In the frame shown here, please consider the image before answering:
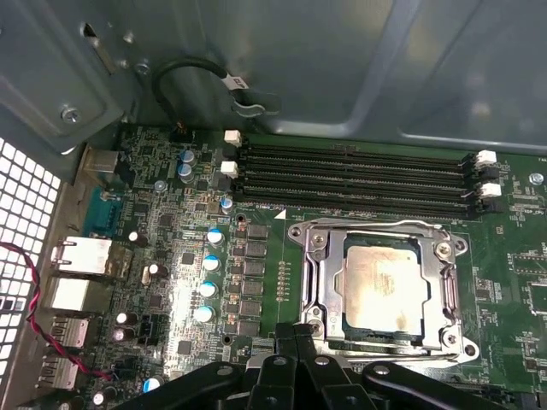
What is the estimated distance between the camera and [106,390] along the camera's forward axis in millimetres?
160

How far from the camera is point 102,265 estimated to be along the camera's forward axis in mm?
158

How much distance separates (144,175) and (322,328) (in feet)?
0.44

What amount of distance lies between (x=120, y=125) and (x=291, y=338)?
0.545ft

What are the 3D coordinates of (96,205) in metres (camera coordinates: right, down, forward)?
(-0.097, -0.002, 0.186)

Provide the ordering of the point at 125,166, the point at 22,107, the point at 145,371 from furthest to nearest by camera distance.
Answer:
1. the point at 125,166
2. the point at 145,371
3. the point at 22,107

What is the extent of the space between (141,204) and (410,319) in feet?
0.53

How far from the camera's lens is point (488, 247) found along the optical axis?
0.19m

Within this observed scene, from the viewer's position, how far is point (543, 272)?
189 millimetres

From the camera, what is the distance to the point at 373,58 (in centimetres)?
15.3

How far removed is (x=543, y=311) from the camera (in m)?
0.18

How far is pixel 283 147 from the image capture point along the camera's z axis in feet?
0.68

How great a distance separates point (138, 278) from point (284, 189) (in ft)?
0.32

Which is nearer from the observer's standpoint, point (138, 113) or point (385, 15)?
point (385, 15)

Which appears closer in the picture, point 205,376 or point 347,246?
point 205,376

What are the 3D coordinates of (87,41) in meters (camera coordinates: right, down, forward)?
(-0.070, -0.064, 0.128)

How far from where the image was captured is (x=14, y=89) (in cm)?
11.8
